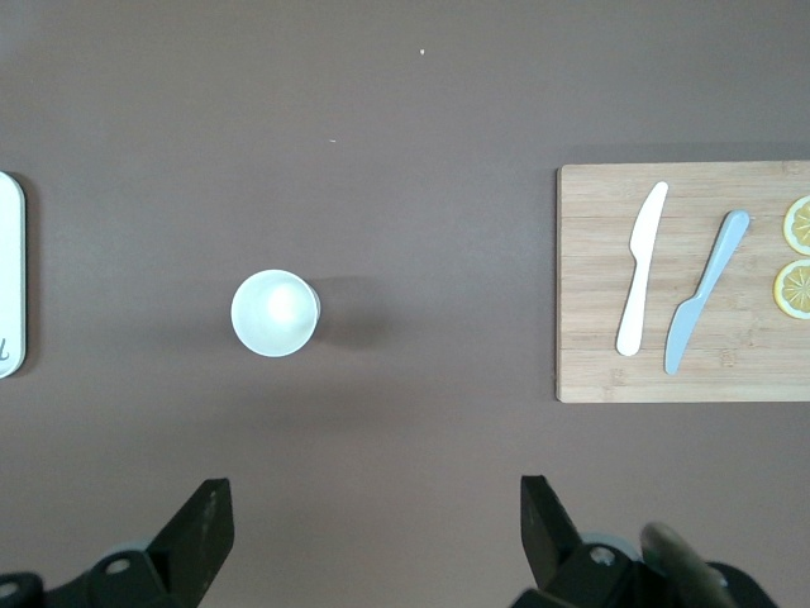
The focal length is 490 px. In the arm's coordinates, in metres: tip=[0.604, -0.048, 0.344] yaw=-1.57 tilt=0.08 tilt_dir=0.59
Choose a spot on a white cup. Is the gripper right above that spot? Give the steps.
White cup: at (274, 307)
Going straight down, the gripper lands at: (410, 348)
Offset right in the image: about -0.140 m
Offset up in the image: about 0.044 m
Image right, in the arm's axes = (cos(yaw), sin(yaw)) = (cos(-1.57), sin(-1.57)) = (0.001, -1.000)
Image up, in the arm's axes = (-sin(yaw), cos(yaw)) = (1.000, 0.001)
Move = offset right * image right + offset up * image up = -0.140 * (0.001, -1.000) + 0.044 * (1.000, 0.001) = (0.044, 0.140) m
New position = tip + move = (0.604, -0.048) + (0.044, 0.140) = (0.648, 0.092) m
Distance to move = sqrt(0.044^2 + 0.140^2) = 0.147 m
Lined up (within 0.02 m)? 0.147 >= 0.02, so no
